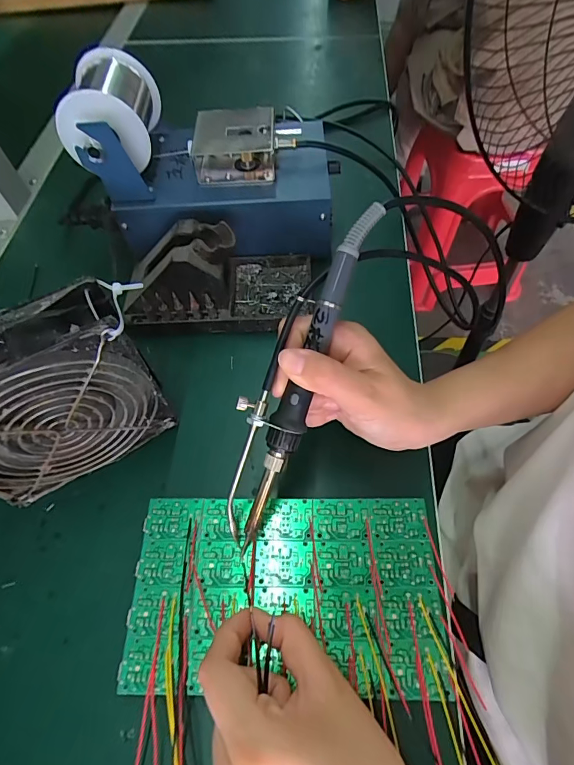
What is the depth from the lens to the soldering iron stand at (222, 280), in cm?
34.2
